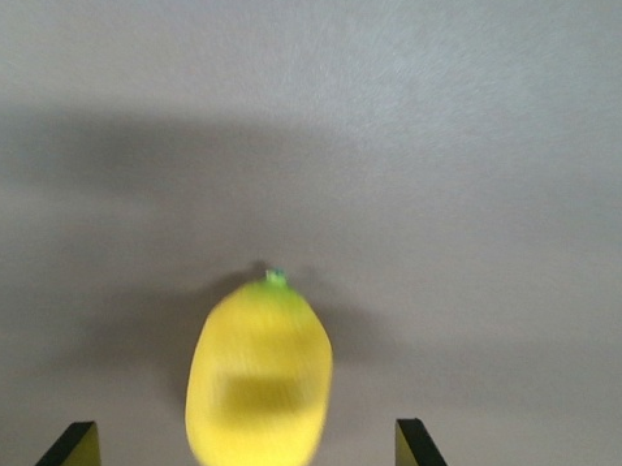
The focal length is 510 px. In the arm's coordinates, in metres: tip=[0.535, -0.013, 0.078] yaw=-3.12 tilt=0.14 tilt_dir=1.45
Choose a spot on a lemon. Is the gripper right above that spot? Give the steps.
Lemon: pixel (259, 384)
Where the gripper would land: (252, 391)
Gap right in the picture ≈ 0.002 m
Gap up in the picture ≈ 0.002 m
Picture right, in the arm's axes = (cos(yaw), sin(yaw)) = (cos(-3.12), sin(-3.12)) = (-1.000, -0.022)
Picture up, in the arm's axes = (-sin(yaw), cos(yaw)) = (0.022, -1.000)
Move = gap right * picture right + gap up * picture up = 0.002 * (-1.000, -0.022) + 0.002 * (0.022, -1.000) = (-0.002, -0.002) m
Target = tip + move = (0.535, -0.013) + (-0.002, -0.002) = (0.533, -0.015) m
Distance to move = sqrt((-0.002)^2 + (-0.002)^2) = 0.003 m
Lined up (within 0.02 m)? 0.003 < 0.02, so yes
